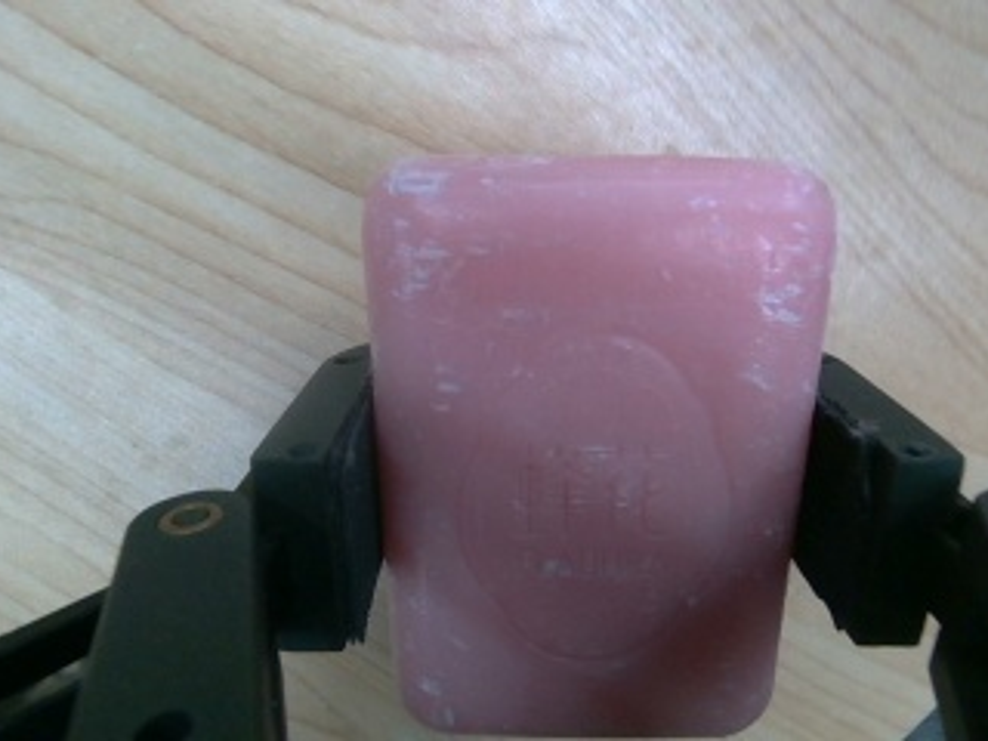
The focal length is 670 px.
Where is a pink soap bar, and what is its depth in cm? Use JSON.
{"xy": [597, 288], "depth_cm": 6.8}
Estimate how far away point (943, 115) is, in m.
0.11
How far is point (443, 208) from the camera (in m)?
0.07
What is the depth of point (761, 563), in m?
0.08
